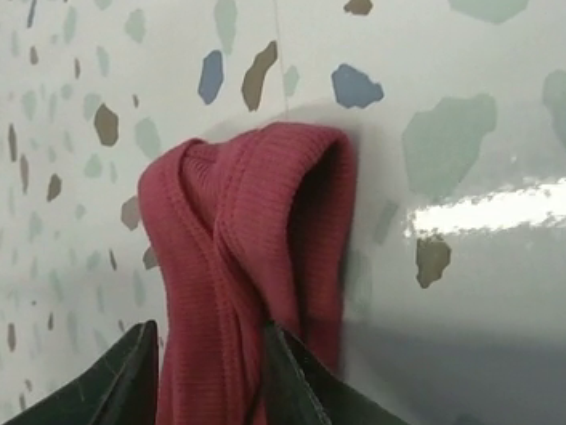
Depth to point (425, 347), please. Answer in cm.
Around 13.7 cm
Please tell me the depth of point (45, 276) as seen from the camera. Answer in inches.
Around 11.9 in
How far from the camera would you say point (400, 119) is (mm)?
Around 140 mm
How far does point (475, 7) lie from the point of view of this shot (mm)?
Around 126 mm
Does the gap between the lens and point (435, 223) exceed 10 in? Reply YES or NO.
NO
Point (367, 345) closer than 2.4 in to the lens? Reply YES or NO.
NO
